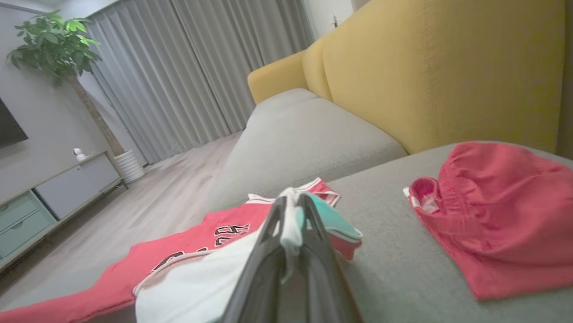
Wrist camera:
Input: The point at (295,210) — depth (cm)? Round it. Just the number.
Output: 9
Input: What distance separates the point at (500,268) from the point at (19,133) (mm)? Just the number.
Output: 3154
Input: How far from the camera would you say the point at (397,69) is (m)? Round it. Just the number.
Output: 0.57
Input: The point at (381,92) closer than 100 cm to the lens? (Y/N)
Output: Y.
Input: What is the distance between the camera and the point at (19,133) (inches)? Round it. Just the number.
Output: 83
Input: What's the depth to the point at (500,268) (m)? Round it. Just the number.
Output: 0.18
